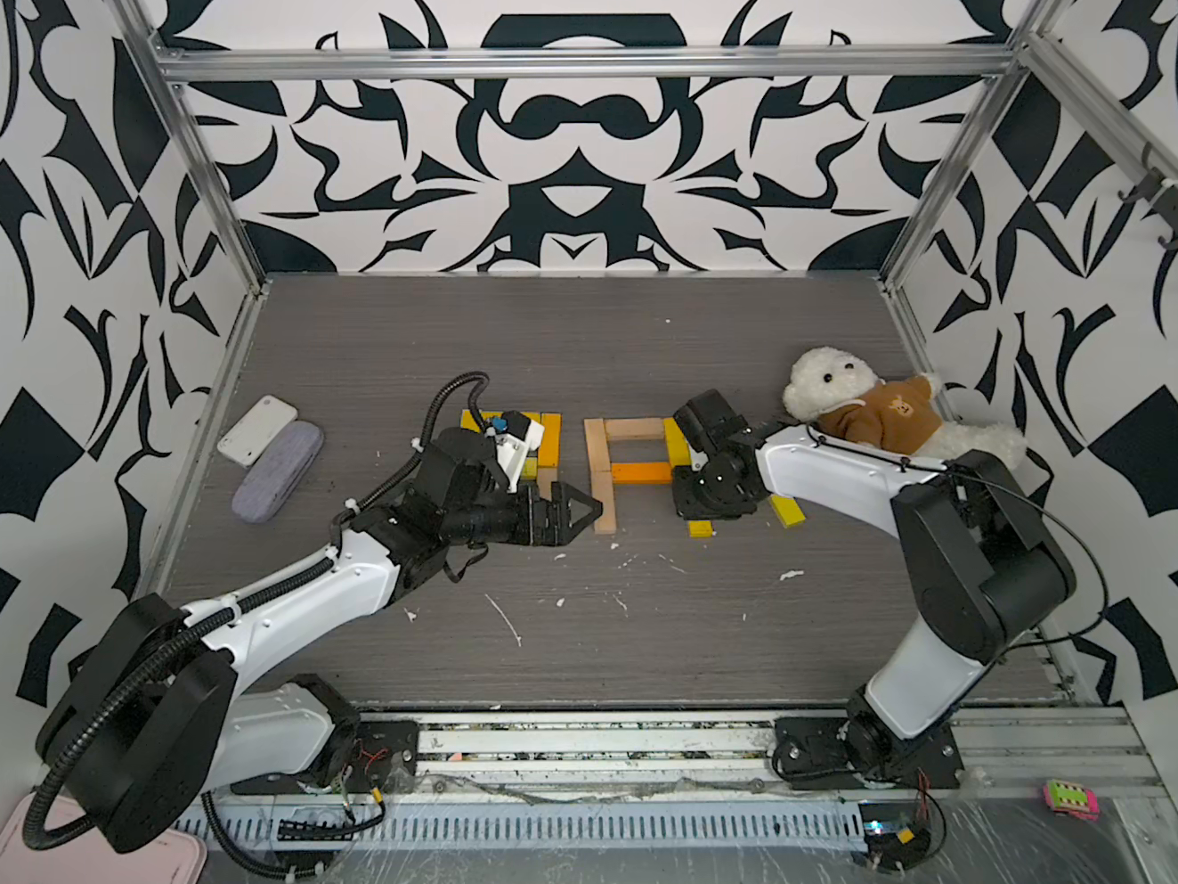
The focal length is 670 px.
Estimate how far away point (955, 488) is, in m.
0.530
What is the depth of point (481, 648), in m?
0.839
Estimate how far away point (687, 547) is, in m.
0.919
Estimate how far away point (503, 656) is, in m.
0.830
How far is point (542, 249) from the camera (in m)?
1.230
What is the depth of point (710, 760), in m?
0.767
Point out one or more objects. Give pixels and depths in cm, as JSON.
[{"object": "white small device", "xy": [248, 440], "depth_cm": 98.6}, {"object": "aluminium front rail", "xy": [1108, 748], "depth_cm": 78.1}, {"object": "purple grey pouch", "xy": [266, 485], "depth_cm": 93.4}, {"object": "pink green small gadget", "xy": [1071, 798], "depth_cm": 70.8}]
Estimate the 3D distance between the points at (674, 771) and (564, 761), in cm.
12.3
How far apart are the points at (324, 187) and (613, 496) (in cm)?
68.9
